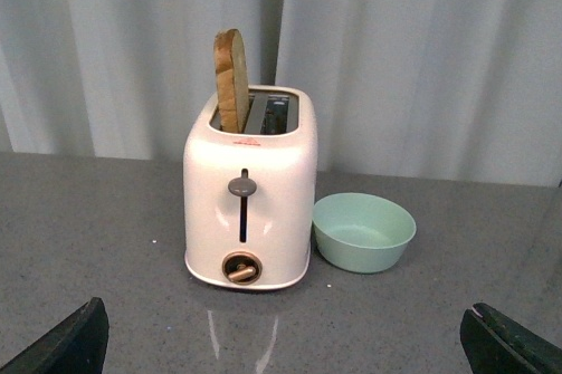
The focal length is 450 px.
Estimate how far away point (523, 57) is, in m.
0.604
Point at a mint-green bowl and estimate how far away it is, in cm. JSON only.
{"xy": [364, 230], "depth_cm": 56.7}
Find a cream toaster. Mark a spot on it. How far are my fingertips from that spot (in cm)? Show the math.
Where the fingertips would meet: at (279, 316), depth ≈ 10.2 cm
Cream toaster: at (249, 180), depth ≈ 37.5 cm
Ahead = object depth − fingertip depth = 37.5 − 10.2 = 27.3 cm
Right of the fingertips ≈ -0.1 cm
Down from the fingertips ≈ -5.7 cm
Straight-line distance = √(ahead² + right² + down²) = √(27.3² + (-0.1)² + (-5.7)²) = 27.9 cm
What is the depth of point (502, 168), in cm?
69.9
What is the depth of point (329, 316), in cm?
44.5
